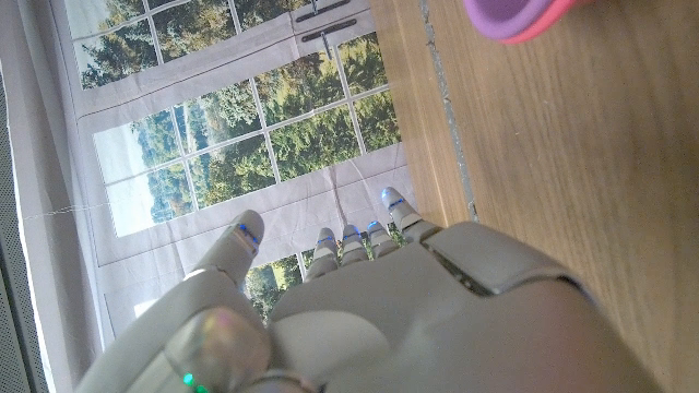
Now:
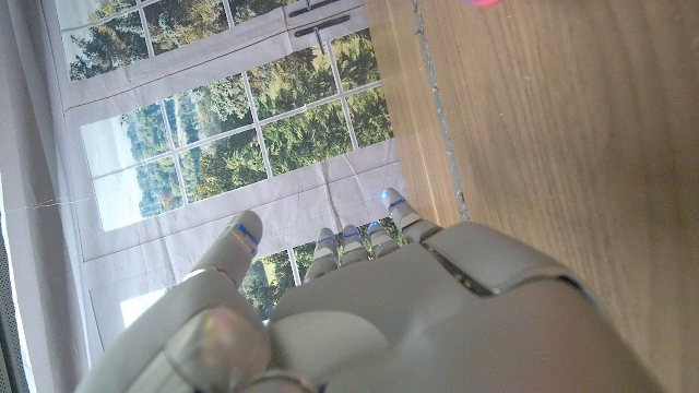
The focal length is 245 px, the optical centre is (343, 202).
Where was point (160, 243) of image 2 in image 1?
[171, 248]
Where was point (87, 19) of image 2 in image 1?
[98, 28]
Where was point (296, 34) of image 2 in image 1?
[303, 39]
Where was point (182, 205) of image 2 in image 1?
[193, 211]
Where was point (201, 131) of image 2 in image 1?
[210, 137]
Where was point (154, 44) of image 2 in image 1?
[163, 51]
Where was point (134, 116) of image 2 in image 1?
[145, 123]
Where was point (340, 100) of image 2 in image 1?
[347, 105]
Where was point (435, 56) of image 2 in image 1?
[446, 68]
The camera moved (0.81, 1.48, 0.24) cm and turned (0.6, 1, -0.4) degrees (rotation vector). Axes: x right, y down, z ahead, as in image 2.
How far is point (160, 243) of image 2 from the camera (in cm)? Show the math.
Match in image 1: (171, 248)
Lens distortion: small
With the camera's turn undone = (171, 248) rotated by (-0.6, -1, 0.4) degrees = (164, 250)
Parallax in y = 250 - 243 = 7 px, too small to triangulate
Depth: about 53.7 cm
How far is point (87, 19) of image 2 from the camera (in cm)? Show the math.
Match in image 1: (98, 28)
Lens distortion: small, but non-square pixels can throw off triangulation
Depth: about 57.2 cm
